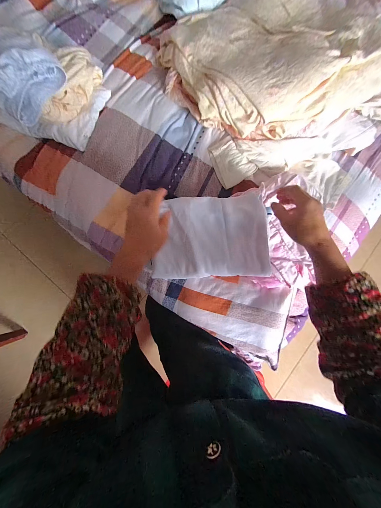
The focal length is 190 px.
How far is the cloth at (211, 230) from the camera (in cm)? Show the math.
Edges: (152, 260), (270, 260)
Real size ~ 26.0 cm
Size in pixels = 270 - 152 = 118 px
Depth = focal length * real size / size in pixels = 190 * 26.0 / 118 = 41.9 cm
